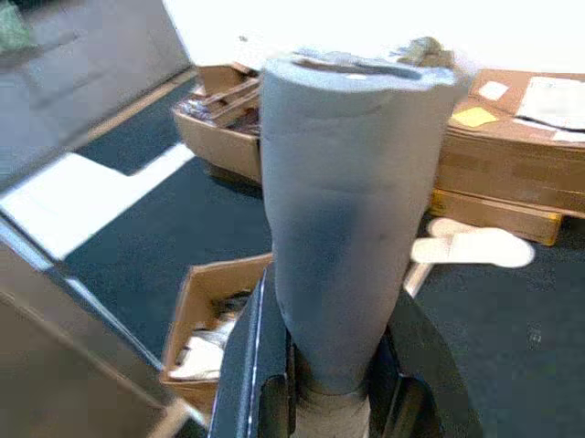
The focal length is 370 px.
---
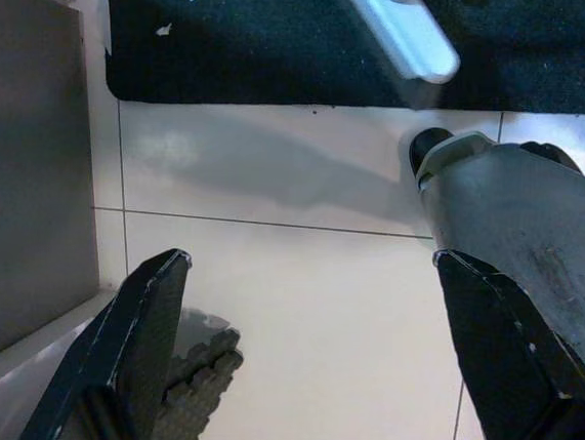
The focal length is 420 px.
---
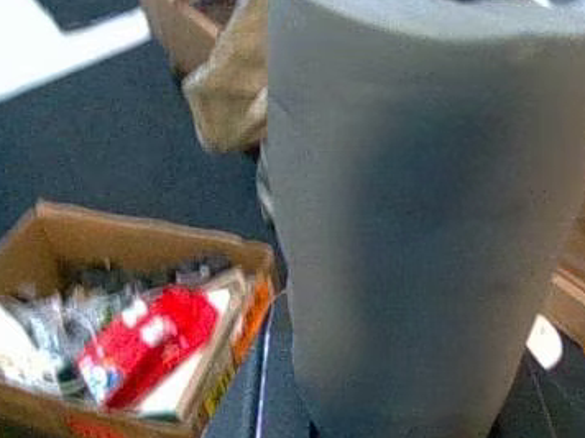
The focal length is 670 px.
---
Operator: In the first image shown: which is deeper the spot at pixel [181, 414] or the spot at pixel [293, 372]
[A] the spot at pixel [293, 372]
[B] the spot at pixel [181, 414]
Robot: [B] the spot at pixel [181, 414]
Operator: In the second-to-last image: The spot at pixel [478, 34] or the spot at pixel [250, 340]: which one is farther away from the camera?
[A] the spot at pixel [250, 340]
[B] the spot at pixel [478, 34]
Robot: [A] the spot at pixel [250, 340]
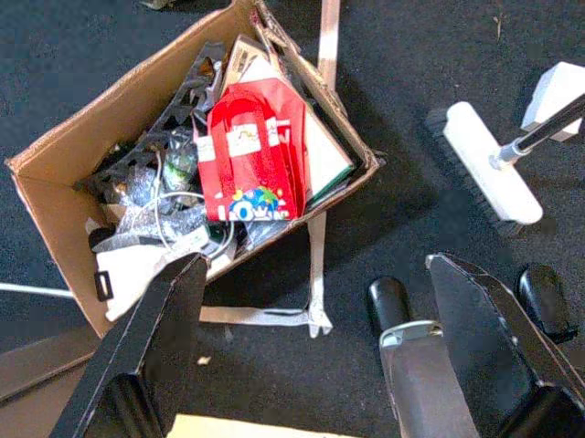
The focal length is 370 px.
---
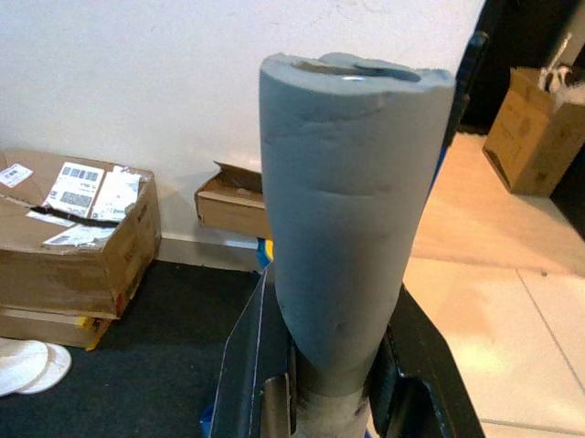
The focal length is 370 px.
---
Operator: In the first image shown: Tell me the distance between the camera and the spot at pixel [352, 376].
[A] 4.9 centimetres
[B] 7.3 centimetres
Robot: [B] 7.3 centimetres
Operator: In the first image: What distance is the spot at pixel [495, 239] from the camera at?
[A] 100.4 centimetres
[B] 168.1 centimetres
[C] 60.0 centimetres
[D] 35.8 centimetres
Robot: [A] 100.4 centimetres
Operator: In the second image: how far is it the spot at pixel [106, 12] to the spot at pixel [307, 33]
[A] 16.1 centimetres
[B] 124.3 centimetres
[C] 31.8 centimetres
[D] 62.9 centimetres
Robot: [C] 31.8 centimetres
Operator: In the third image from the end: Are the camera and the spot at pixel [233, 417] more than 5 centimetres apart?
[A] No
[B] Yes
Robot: [B] Yes
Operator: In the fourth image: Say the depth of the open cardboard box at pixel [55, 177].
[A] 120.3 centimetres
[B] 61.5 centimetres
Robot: [B] 61.5 centimetres
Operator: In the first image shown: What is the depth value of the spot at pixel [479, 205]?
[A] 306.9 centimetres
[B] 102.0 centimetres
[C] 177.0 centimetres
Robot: [B] 102.0 centimetres
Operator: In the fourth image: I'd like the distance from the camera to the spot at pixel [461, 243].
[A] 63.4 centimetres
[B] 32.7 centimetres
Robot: [A] 63.4 centimetres
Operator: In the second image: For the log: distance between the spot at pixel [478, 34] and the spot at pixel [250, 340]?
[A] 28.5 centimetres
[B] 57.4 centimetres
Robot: [B] 57.4 centimetres
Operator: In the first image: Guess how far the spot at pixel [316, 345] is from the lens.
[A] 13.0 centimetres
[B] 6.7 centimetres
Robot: [B] 6.7 centimetres
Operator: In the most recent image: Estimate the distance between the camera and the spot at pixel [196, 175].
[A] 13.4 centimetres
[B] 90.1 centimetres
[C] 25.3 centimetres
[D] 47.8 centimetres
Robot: [B] 90.1 centimetres
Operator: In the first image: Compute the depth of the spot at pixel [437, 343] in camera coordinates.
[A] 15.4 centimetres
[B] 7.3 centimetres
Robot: [B] 7.3 centimetres
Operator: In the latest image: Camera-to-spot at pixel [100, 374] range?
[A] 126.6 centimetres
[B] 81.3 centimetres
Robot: [B] 81.3 centimetres
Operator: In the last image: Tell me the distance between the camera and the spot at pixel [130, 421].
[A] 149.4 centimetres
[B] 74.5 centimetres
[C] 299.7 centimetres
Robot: [B] 74.5 centimetres
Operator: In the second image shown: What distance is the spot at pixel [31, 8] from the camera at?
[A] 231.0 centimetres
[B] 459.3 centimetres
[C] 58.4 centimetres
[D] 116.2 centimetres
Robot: [C] 58.4 centimetres
